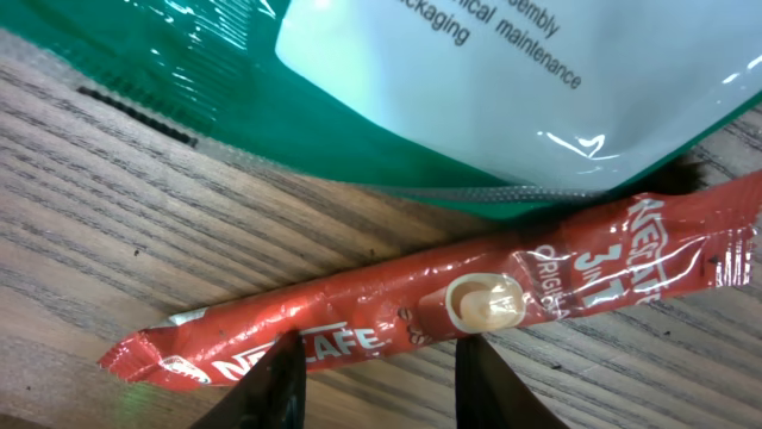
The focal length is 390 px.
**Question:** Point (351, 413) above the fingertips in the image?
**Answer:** no

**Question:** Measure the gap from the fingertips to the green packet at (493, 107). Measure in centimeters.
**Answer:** 6.5cm

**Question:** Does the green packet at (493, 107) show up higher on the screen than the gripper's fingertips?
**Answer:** yes

